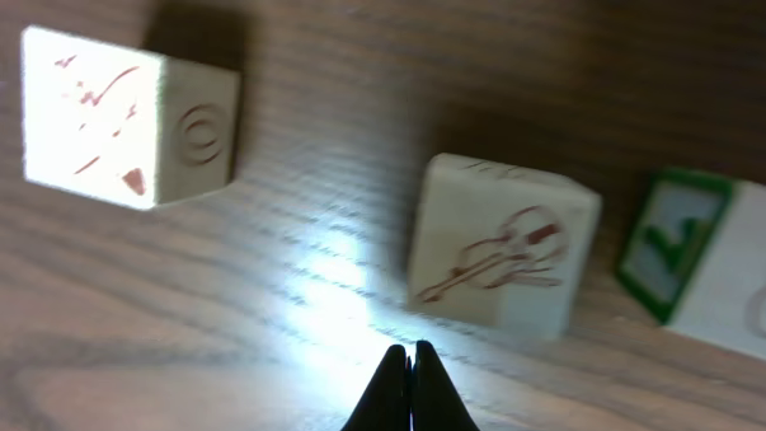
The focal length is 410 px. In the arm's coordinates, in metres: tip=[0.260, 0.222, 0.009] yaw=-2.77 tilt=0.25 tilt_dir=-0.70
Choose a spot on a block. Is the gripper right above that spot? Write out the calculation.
Block: pixel (131, 108)
Spot straight below the gripper: (412, 334)
Error right in the image ~ -0.052 m
Error up in the image ~ 0.059 m
Image right, in the arm's axes = (cos(yaw), sin(yaw)) = (cos(-2.77), sin(-2.77)) = (-0.932, -0.363)
Image up, in the arm's axes = (-sin(yaw), cos(yaw)) = (0.363, -0.932)
Move = error right * image right + error up * image up = -0.052 * (-0.932, -0.363) + 0.059 * (0.363, -0.932) = (0.070, -0.036) m
New position = tip + move = (0.260, 0.222) + (0.070, -0.036) = (0.330, 0.186) m
Distance to move = sqrt(0.070**2 + (-0.036)**2) = 0.079 m
Lined up (within 0.02 m)? 0.079 >= 0.02, so no
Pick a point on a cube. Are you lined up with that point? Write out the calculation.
Cube: pixel (715, 267)
Spot straight below the gripper: (412, 334)
Error right in the image ~ 0.056 m
Error up in the image ~ 0.032 m
Image right, in the arm's axes = (cos(yaw), sin(yaw)) = (cos(-2.77), sin(-2.77)) = (-0.932, -0.363)
Image up, in the arm's axes = (-sin(yaw), cos(yaw)) = (0.363, -0.932)
Move = error right * image right + error up * image up = 0.056 * (-0.932, -0.363) + 0.032 * (0.363, -0.932) = (-0.041, -0.050) m
New position = tip + move = (0.260, 0.222) + (-0.041, -0.050) = (0.219, 0.172) m
Distance to move = sqrt((-0.041)**2 + (-0.050)**2) = 0.065 m
Lined up (within 0.02 m)? 0.065 >= 0.02, so no
